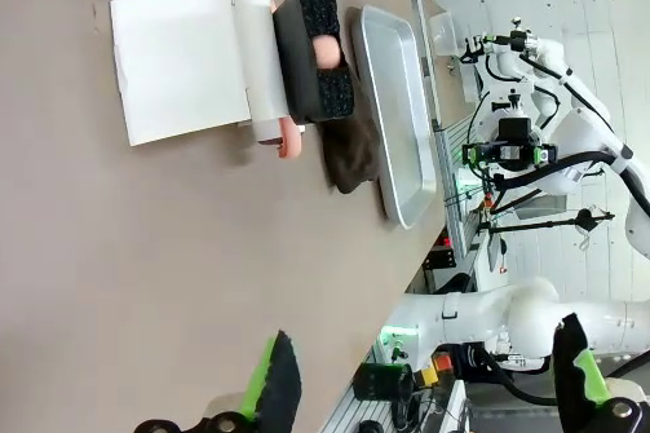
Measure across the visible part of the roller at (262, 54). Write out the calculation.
Actual size ≈ 2.5 cm
Edge pixels: (241, 58), (277, 52)
Size in the image = sqrt((277 - 241)^2 + (58 - 52)^2) = 36 px
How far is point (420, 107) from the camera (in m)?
0.973
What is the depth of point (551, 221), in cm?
271.5
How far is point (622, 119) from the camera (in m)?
3.402
